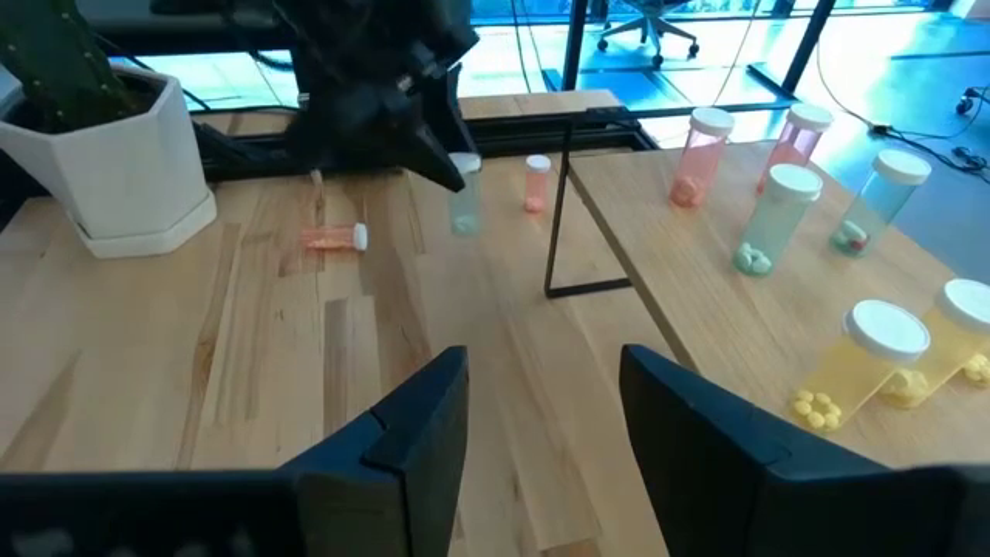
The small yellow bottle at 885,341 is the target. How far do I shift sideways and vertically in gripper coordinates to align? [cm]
Right: 12.8 cm; down: 2.9 cm.
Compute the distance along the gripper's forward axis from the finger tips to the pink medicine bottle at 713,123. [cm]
22.3 cm.
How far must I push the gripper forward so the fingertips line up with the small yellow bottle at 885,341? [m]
0.066 m.
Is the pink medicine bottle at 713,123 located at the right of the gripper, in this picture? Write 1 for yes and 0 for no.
1
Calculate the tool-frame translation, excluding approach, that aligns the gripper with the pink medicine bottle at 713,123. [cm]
Right: 11.6 cm; up: 3.8 cm.
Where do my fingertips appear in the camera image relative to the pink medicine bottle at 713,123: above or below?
Below.
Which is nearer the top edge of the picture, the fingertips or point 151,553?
The fingertips.
